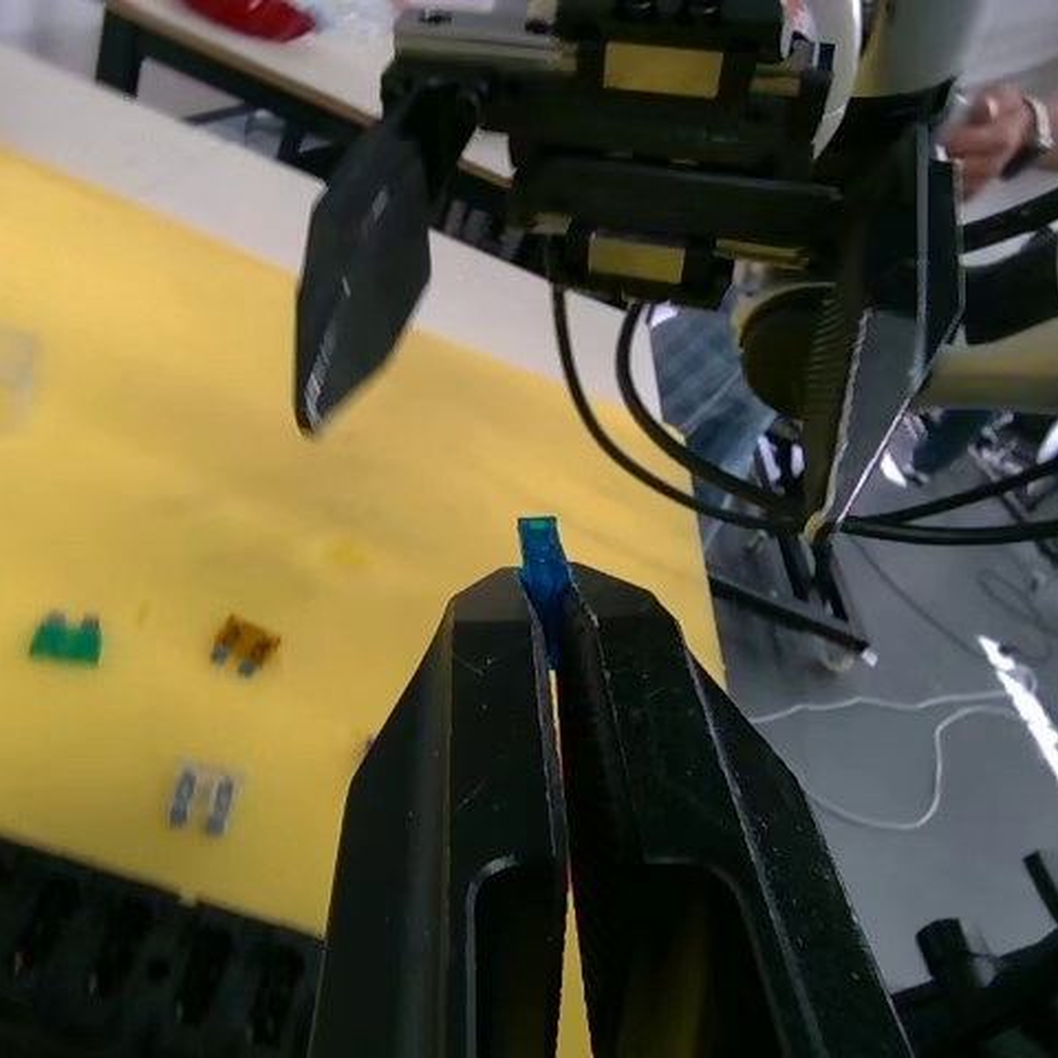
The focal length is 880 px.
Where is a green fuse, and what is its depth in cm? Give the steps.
Location: (62, 640)
Edges: (35, 633), (99, 641)
Apparent span = √((99 − 35)² + (641 − 633)²) = 64 px
True span ≈ 1.7 cm
Depth = focal length × true span / apparent span = 880 × 1.7 / 64 = 23.4 cm
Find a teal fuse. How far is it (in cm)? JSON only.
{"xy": [543, 556], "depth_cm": 9.4}
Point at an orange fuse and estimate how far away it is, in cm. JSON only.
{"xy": [243, 644], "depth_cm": 27.2}
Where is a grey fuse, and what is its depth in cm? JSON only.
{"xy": [201, 794], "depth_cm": 22.9}
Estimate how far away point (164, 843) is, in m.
0.216
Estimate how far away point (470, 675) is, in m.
0.070
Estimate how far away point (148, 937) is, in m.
0.170
